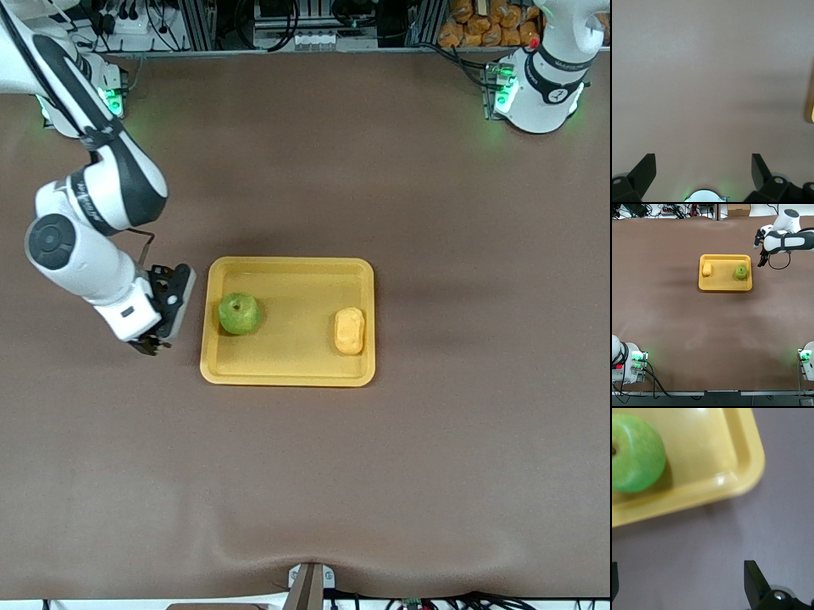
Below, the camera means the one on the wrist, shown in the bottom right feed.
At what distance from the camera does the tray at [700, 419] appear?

25 cm.

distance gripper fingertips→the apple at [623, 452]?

11 cm.

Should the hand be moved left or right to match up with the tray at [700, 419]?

Right.

